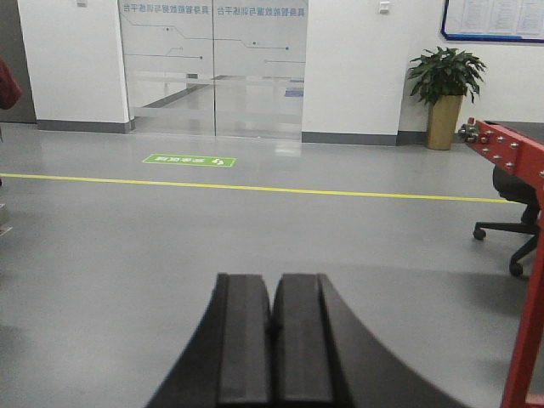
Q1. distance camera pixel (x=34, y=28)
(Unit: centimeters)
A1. 408.7 centimeters

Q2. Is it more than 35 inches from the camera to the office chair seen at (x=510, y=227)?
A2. Yes

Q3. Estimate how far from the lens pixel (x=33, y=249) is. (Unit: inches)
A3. 79.6 inches

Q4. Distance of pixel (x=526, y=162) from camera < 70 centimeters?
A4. No

